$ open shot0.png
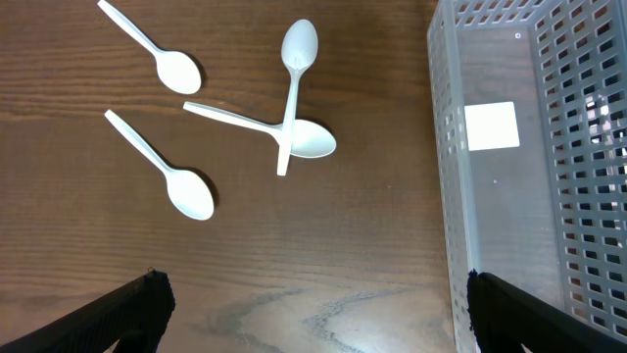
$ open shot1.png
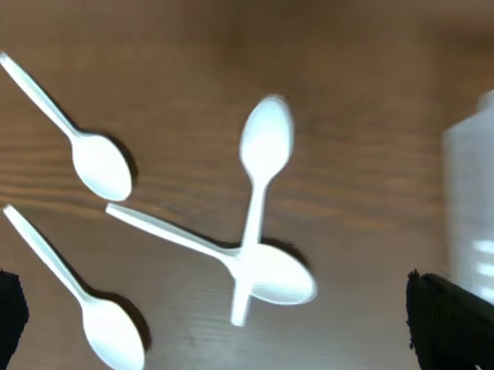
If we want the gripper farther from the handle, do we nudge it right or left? right
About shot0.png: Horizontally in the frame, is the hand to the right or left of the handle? right
